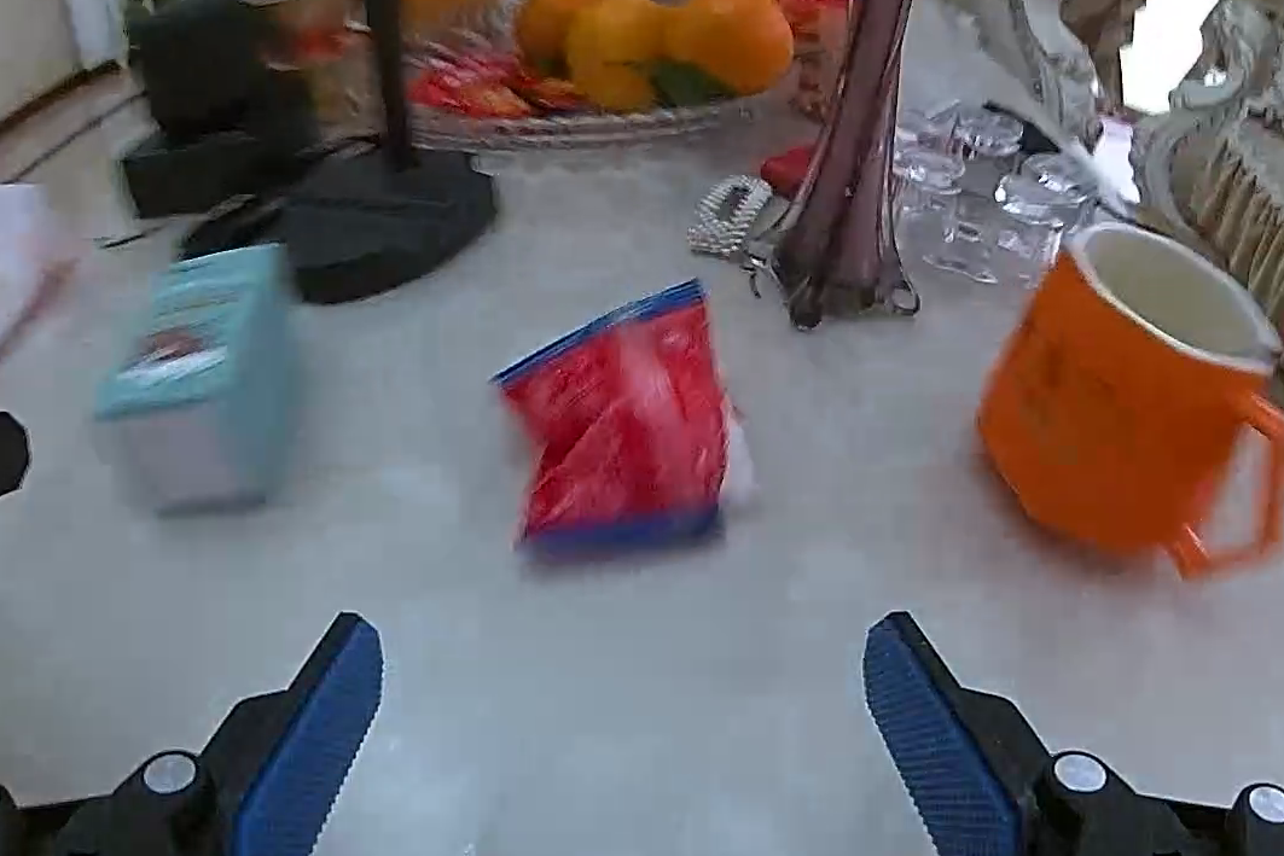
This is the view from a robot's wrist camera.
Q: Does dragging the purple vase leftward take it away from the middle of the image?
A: no
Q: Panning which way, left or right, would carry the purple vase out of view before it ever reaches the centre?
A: left
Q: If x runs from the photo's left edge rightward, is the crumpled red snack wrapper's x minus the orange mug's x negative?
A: yes
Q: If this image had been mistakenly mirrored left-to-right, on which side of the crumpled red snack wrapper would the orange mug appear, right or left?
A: left
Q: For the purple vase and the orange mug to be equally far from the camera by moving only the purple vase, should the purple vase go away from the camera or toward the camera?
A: toward the camera
